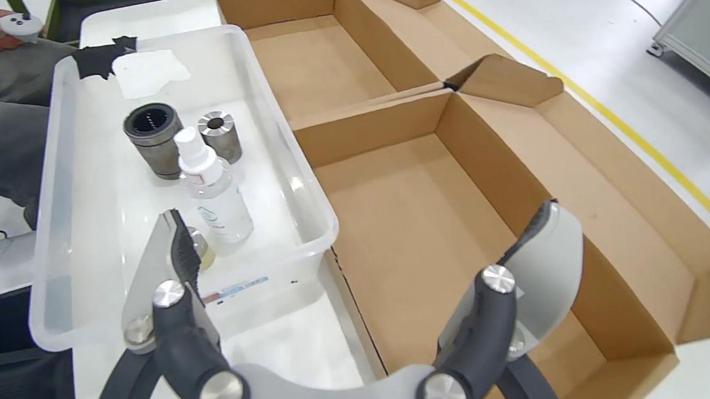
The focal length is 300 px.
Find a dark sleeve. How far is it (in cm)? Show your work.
Location: (148, 141)
Edge pixels: (140, 155), (182, 125)
Span in pixels = sqrt((182 - 140)**2 + (155 - 125)**2) = 52 px
Real span ~ 5.2 cm
Depth = focal length * real span / span in pixels = 300 * 5.2 / 52 = 30.0 cm
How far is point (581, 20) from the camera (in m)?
2.277
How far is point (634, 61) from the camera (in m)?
2.010
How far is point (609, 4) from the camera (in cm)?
265.8
